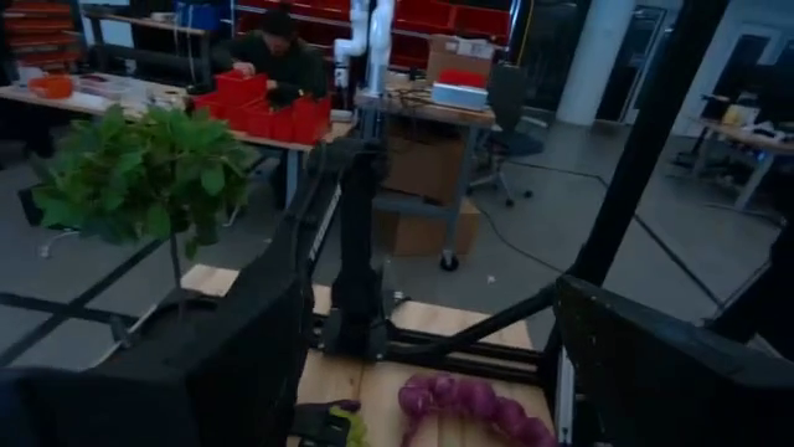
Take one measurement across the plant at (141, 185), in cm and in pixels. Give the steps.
Actual size: about 17.0 cm
Edge pixels: (115, 242), (176, 109)
Apparent size = sqrt((176 - 115)^2 + (242 - 109)^2) = 146 px
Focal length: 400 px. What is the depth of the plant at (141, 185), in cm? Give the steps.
Depth = focal length * actual size / apparent size = 400 * 17.0 / 146 = 46.6 cm
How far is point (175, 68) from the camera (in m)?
3.68
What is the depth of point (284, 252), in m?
0.38
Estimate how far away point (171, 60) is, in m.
3.67
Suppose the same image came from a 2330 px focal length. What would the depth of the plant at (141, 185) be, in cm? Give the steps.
Depth = focal length * actual size / apparent size = 2330 * 17.0 / 146 = 271.3 cm
